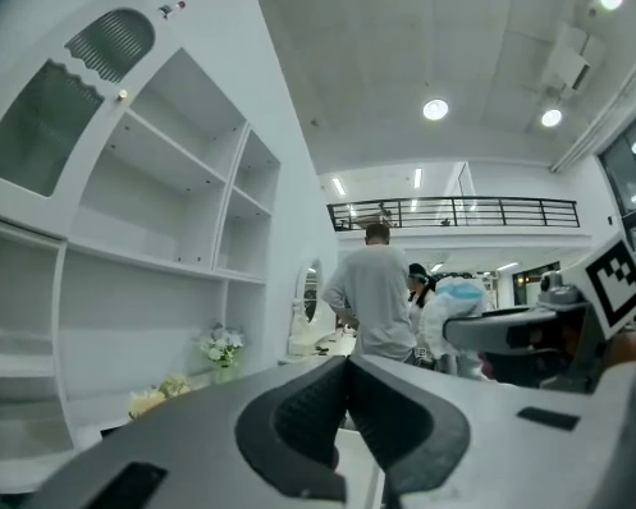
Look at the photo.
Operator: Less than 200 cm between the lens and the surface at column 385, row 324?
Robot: Yes
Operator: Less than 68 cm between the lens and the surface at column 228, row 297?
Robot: No
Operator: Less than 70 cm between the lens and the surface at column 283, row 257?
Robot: No
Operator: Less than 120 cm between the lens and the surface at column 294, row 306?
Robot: No
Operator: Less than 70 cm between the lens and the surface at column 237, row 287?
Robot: No
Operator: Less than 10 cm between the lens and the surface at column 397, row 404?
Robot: Yes
